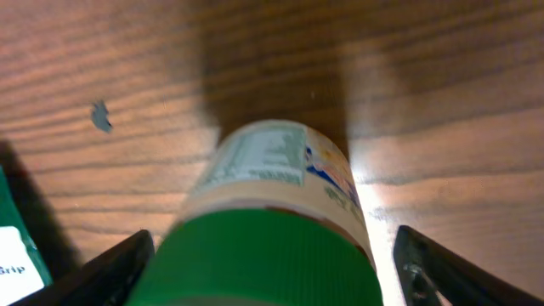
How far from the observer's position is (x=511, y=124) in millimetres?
110

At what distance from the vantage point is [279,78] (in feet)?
0.371

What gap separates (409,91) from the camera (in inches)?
4.29

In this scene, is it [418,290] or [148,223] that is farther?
[148,223]

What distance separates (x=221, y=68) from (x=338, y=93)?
0.049 metres

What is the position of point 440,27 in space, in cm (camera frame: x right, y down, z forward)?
(6.1, -4.4, 9.8)

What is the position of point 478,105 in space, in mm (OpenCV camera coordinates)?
(83, -18, 108)

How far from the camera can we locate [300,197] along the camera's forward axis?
2.76 inches

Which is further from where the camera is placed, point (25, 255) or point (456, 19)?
point (25, 255)

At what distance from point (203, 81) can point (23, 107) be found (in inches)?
3.78

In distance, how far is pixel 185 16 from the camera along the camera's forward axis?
107 millimetres

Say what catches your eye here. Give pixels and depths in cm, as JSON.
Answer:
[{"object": "green cap", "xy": [263, 255], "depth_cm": 5.4}]

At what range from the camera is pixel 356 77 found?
10.9 cm

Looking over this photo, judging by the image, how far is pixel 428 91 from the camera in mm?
108

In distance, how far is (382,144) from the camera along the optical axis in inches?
4.76

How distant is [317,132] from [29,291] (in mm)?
196

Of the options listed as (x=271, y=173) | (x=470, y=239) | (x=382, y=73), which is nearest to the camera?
(x=271, y=173)

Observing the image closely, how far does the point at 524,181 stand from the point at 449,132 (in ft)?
0.141
